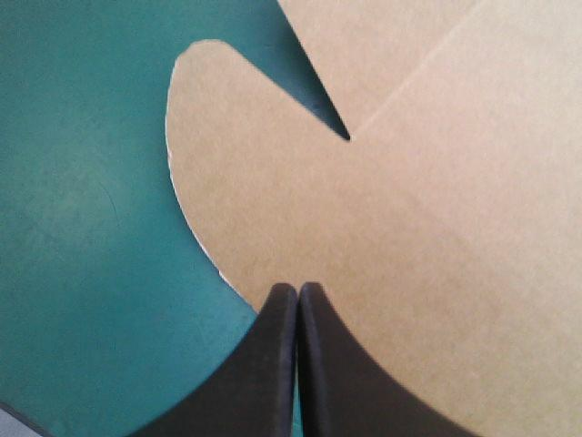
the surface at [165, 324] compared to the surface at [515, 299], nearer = the surface at [515, 299]
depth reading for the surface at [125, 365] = 9.3 inches
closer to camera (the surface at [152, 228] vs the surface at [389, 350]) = the surface at [389, 350]
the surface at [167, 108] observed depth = 9.8 inches
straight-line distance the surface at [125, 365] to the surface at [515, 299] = 7.6 inches
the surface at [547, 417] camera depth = 7.7 inches
